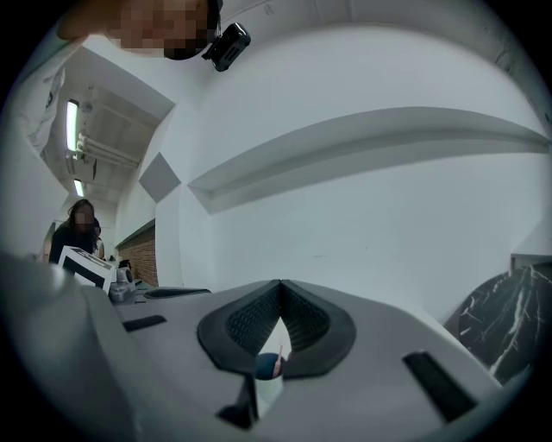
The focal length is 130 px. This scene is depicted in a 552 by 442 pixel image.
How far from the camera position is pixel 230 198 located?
2.162 ft

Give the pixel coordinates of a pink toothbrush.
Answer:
(279, 360)

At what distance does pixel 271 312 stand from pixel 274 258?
453 mm

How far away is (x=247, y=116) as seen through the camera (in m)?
0.48

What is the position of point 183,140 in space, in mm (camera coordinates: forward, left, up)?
(591, 563, 468)

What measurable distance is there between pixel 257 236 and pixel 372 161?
22.66 inches

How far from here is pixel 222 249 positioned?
0.65 meters

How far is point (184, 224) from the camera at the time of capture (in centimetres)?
55.4

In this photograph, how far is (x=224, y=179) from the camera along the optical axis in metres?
0.64

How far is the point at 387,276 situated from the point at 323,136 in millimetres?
570

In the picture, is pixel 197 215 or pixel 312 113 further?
pixel 197 215

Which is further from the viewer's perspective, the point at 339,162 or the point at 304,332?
the point at 339,162

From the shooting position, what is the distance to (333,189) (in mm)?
475

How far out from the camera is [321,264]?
465 mm

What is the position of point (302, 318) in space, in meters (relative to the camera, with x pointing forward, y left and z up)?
(0.075, -0.016, -0.067)

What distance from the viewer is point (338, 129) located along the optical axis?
394 mm

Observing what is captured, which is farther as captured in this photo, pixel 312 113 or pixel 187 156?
pixel 187 156

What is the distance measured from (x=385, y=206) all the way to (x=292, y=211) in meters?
0.35
